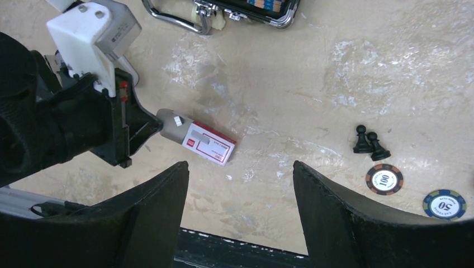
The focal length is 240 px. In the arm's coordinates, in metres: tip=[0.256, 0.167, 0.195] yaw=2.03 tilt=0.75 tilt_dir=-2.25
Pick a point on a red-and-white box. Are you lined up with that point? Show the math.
Red-and-white box: at (206, 142)
Where the gripper would land if lowered vertically: (290, 137)
Offset right in the image ≈ -0.113 m
Offset up in the image ≈ -0.009 m
Image right, in the arm's axes = (cos(yaw), sin(yaw)) = (cos(2.03), sin(2.03)) = (-0.443, 0.896)
Image up, in the arm's axes = (-sin(yaw), cos(yaw)) = (-0.896, -0.443)
Move = offset right · image right + offset up · image up = -0.113 · (-0.443, 0.896) + (-0.009) · (-0.896, -0.443) = (0.058, -0.097) m
New position = tip + move = (0.256, 0.167) + (0.058, -0.097) = (0.314, 0.070) m
Length of the move = √(0.058² + (-0.097)²) = 0.113 m
Lined up (within 0.02 m)? 0.113 ≥ 0.02, so no
